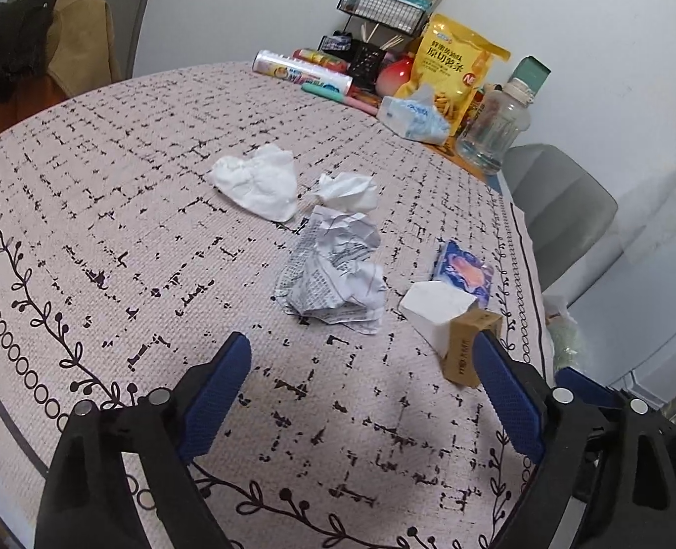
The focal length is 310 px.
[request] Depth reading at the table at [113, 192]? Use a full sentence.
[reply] The estimated depth of the table at [113, 192] from the camera is 18.7 cm.
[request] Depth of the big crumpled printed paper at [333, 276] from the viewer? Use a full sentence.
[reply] The distance from the camera to the big crumpled printed paper at [333, 276] comes out to 15.3 cm.
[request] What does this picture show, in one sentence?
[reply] An open gripper reaches over a cloth-covered table scattered with crumpled paper, tissues and small packages.
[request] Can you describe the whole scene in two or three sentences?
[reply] A table covered with a pale, dark-flecked cloth holds crumpled white tissues, a crumpled sheet of printed paper, a small brown box and a blue packet. At the far edge are a yellow snack bag, a clear bottle with a green cap and other odds and ends. Two dark gripper fingers with blue pads reach in from the bottom, and a grey chair stands beside the table.
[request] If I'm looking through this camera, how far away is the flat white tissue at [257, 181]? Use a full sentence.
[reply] The camera sees the flat white tissue at [257, 181] at a depth of 21.6 cm.
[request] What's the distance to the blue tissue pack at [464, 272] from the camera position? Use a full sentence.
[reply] From the look of it, the blue tissue pack at [464, 272] is 25.7 cm from the camera.
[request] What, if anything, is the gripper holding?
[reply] Nothing; it is open and empty
